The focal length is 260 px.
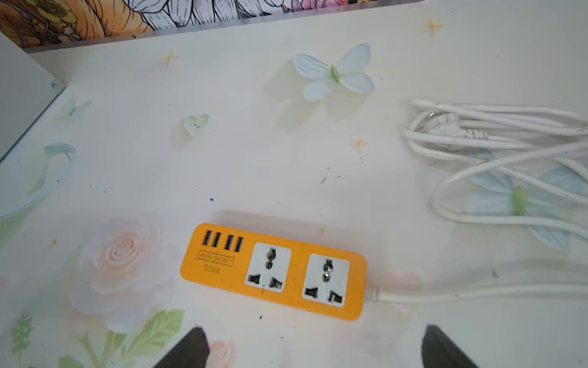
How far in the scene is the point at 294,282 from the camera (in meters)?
0.215

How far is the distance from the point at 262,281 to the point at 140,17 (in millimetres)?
475

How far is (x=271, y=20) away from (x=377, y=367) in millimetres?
434

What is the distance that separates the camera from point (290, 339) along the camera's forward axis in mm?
227

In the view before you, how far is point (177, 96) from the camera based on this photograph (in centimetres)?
37.6

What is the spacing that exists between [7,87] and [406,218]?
1.685ft

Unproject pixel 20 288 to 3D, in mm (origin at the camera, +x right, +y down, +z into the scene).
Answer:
(-286, 102, 298)

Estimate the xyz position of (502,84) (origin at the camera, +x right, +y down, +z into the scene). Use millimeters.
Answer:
(243, -108, 289)

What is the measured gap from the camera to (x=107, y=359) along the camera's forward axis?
0.822ft

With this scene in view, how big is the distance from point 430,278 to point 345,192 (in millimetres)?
107

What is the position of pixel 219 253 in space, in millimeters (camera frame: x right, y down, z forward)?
(-65, 57, 238)

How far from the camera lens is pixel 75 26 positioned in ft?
1.589

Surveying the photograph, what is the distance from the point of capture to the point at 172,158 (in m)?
0.334

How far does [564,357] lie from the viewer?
0.183 meters

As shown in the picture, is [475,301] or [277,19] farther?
[277,19]

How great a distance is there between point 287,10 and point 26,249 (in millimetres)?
460

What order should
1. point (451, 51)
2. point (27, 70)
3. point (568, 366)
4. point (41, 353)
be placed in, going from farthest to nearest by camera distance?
point (27, 70), point (451, 51), point (41, 353), point (568, 366)

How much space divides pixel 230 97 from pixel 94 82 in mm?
224

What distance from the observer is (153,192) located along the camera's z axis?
31.7 cm

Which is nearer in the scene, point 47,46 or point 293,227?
point 293,227

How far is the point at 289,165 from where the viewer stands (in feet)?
0.980

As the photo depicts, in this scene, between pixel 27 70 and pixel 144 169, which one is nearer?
pixel 144 169

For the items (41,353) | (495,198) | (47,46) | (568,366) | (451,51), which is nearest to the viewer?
(568,366)
